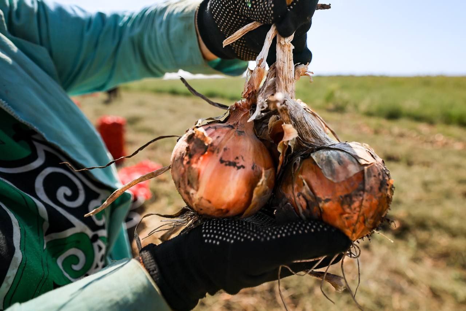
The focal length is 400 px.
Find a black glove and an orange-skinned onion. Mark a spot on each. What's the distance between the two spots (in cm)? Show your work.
Black glove: pixel (237, 255), depth ~ 33.5 cm
Orange-skinned onion: pixel (340, 188), depth ~ 34.0 cm
Offset across the image ~ 10.4 cm
Depth offset = 34.0 - 33.5 = 0.5 cm
Total distance = sqrt(offset across the image**2 + depth offset**2) = sqrt(10.4**2 + 0.5**2) = 10.4 cm
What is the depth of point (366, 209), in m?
0.338
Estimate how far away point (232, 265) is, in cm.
33.6
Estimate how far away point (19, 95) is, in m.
0.402
